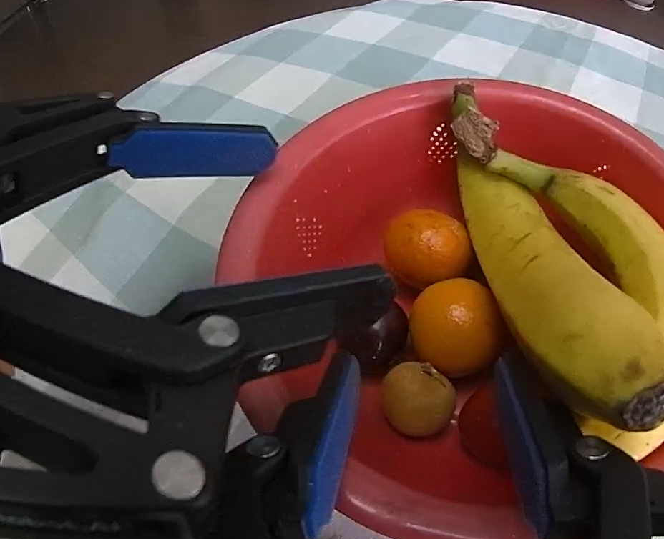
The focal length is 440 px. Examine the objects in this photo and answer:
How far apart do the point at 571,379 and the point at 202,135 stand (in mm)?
131

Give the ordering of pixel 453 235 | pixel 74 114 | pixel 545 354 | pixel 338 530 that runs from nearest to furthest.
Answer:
1. pixel 545 354
2. pixel 74 114
3. pixel 338 530
4. pixel 453 235

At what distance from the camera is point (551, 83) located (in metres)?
0.270

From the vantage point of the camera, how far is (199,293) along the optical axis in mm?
82

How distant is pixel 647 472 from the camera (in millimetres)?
59

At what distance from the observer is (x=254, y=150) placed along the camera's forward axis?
154 mm

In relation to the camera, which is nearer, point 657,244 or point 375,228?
point 657,244

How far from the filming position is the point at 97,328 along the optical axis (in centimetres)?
6.7

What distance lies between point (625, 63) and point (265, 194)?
0.319 metres

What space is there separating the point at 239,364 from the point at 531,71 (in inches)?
12.21

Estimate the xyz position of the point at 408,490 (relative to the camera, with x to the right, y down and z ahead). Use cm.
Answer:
(1.7, 5.7, 10.1)

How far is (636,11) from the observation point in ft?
3.994

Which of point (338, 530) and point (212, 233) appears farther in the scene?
point (212, 233)

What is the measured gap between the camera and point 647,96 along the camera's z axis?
0.815 feet

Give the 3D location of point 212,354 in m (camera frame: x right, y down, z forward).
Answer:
(-0.020, 0.014, 0.071)

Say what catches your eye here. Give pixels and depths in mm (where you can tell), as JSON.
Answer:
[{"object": "yellow-brown round fruit", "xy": [419, 396], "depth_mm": 138}, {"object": "red fruit", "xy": [481, 427], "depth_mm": 124}, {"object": "dark purple fruit", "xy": [384, 330]}, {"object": "red bowl", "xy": [317, 194], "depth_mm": 183}]

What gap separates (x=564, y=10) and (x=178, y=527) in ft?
5.868

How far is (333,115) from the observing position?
18.6 centimetres
